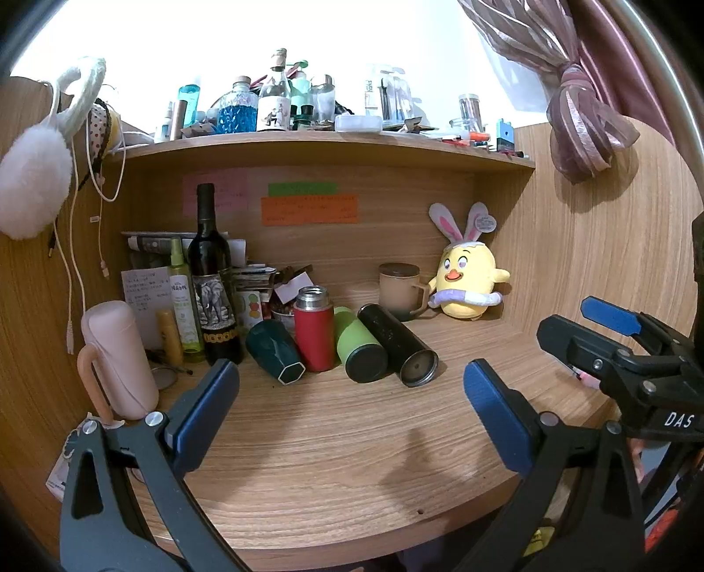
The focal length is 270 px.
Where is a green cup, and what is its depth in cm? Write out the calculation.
Position in the image: (363, 356)
Endpoints: (337, 351), (373, 336)
Span in pixels = √((373 − 337)² + (351 − 336)²) = 39 px
Actual span ≈ 5.8 cm
Distance from the camera = focal length × actual span / span in pixels = 270 × 5.8 / 39 = 40.2 cm
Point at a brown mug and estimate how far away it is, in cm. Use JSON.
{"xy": [399, 279], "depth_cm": 55.9}
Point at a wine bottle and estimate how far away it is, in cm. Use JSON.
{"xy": [275, 96], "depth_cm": 31.7}
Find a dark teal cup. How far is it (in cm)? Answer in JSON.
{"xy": [269, 344], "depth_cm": 37.9}
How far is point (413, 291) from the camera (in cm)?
56.5
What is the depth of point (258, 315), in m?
0.473
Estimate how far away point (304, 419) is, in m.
0.307
